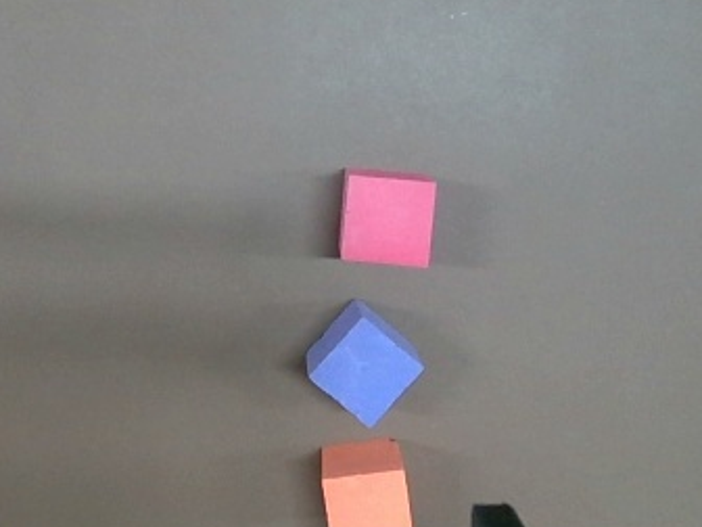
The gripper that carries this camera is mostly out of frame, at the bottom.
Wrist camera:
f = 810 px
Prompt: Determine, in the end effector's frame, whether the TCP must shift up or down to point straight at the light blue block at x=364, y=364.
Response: down

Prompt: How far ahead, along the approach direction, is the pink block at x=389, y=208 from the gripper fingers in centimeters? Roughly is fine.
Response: 39 cm

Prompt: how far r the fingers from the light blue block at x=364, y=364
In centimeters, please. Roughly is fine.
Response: 40 cm

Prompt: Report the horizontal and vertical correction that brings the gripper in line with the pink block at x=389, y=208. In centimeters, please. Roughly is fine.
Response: 8 cm to the right / 3 cm up

